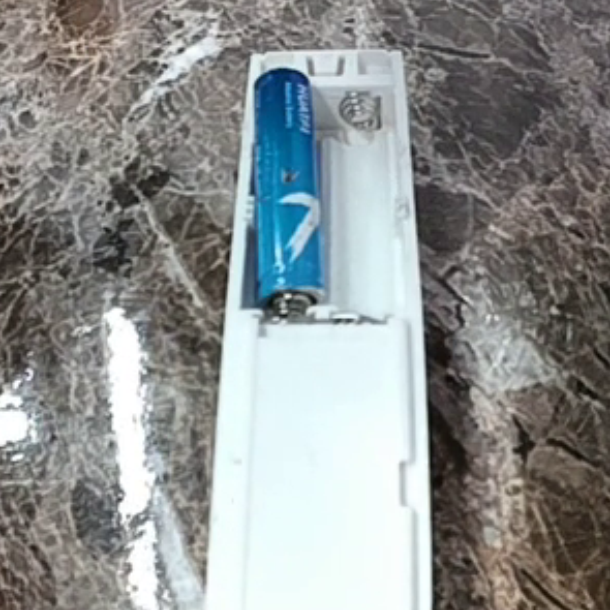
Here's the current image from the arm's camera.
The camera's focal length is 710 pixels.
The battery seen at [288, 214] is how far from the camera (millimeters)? approx. 107 mm
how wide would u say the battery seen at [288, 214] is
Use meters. approx. 0.010 m
